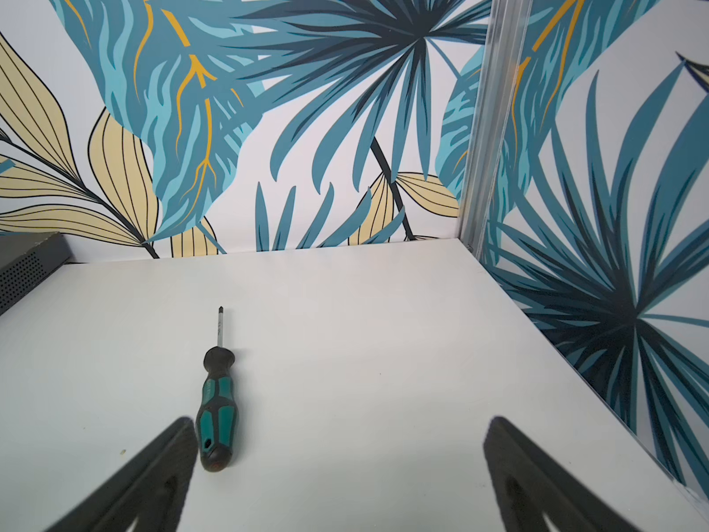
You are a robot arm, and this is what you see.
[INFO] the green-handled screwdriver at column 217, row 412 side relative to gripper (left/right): left
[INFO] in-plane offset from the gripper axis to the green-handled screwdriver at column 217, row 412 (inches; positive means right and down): (-4, 4)
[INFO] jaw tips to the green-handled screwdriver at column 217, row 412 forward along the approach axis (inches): 3
